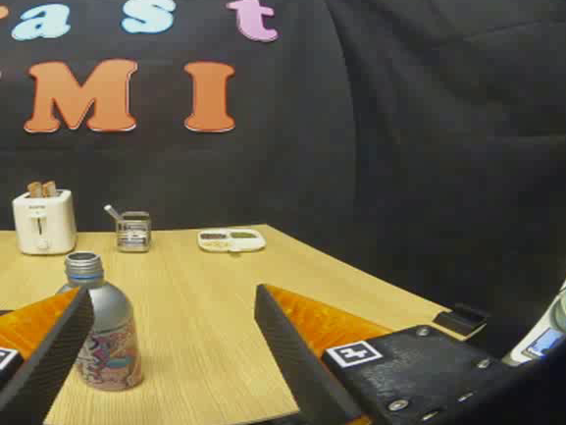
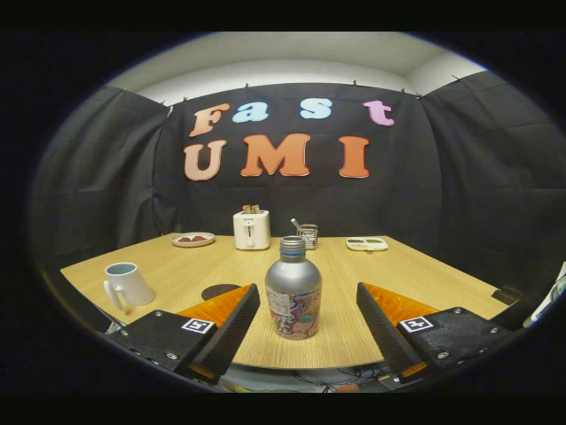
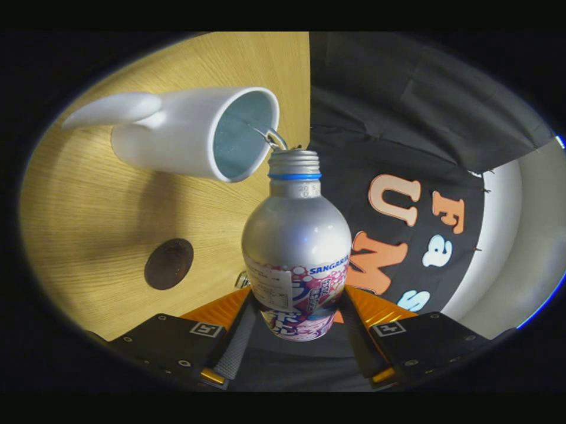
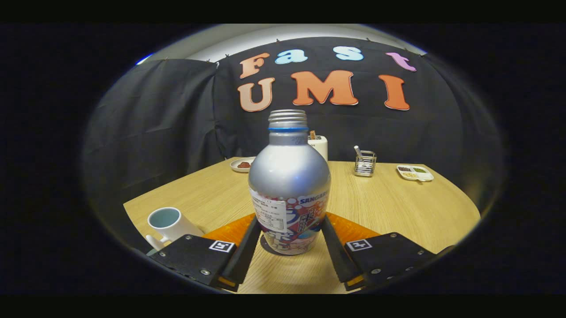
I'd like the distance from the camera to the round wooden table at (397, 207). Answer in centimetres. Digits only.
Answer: 26.6
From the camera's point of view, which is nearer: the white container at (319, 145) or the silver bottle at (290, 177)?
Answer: silver bottle
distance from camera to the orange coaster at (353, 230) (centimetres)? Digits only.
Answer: 9.7
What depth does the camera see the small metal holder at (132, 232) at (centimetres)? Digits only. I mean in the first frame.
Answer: 66.3
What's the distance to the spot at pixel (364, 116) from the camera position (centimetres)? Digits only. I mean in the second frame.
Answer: 88.7
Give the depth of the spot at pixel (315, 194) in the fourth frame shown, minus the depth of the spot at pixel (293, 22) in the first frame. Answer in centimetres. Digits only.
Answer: -91.0
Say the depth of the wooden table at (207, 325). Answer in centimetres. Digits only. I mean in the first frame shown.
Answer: 40.3
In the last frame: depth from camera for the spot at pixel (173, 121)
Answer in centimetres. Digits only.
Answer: 77.3
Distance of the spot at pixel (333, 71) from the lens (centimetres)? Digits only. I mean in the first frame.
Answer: 107.1
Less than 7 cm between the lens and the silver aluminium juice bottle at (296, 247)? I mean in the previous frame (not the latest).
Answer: no
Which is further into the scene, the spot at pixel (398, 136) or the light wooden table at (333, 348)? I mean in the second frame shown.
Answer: spot at pixel (398, 136)
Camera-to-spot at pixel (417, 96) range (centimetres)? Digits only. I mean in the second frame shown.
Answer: 77.0
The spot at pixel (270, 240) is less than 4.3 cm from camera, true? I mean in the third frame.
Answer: no
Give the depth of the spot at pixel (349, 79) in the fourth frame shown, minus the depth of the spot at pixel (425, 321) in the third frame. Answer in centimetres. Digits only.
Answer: 57.4
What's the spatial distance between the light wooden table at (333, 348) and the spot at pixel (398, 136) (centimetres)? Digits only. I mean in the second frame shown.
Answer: 114.8
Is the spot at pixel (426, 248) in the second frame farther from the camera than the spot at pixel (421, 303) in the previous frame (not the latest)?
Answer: yes
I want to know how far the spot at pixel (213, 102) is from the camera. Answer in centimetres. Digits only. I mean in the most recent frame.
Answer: 99.7
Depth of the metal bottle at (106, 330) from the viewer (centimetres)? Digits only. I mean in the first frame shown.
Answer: 19.7
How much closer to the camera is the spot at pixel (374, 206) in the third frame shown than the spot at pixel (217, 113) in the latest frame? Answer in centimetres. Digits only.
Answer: 23.8
